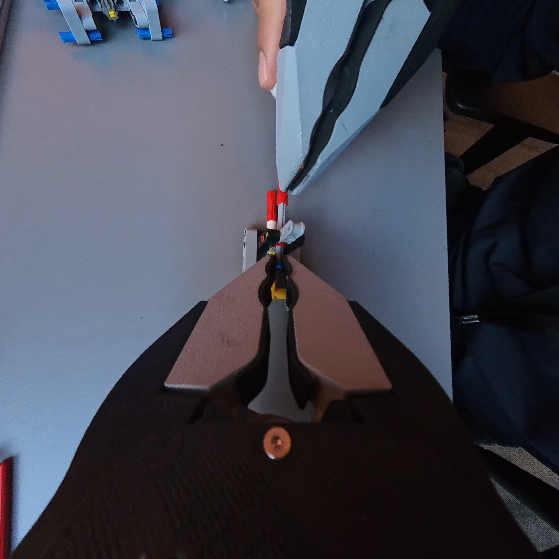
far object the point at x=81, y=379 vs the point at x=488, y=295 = the point at x=488, y=295
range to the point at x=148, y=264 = 0.151 m
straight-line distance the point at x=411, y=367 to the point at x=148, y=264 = 0.152 m
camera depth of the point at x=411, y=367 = 0.070 m
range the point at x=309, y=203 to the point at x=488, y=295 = 0.201 m
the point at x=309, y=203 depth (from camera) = 0.186 m
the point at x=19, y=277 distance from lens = 0.133 m
